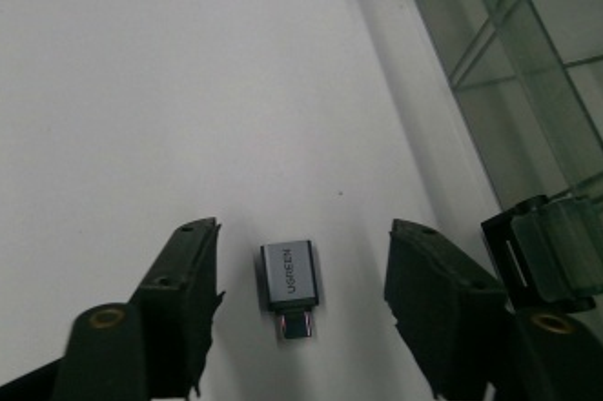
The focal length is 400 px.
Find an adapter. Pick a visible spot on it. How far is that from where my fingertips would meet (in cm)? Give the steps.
Where the fingertips would meet: pixel (294, 241), depth ≈ 11.2 cm
Adapter: pixel (286, 257), depth ≈ 11.0 cm
Ahead = object depth - fingertip depth = 11.0 - 11.2 = -0.2 cm
Right of the fingertips ≈ -0.2 cm
Down from the fingertips ≈ 0.4 cm
Straight-line distance = √(ahead² + right² + down²) = √((-0.2)² + (-0.2)² + 0.4²) = 0.5 cm
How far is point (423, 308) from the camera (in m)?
0.07
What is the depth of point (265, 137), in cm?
12.8
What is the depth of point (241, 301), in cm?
11.5
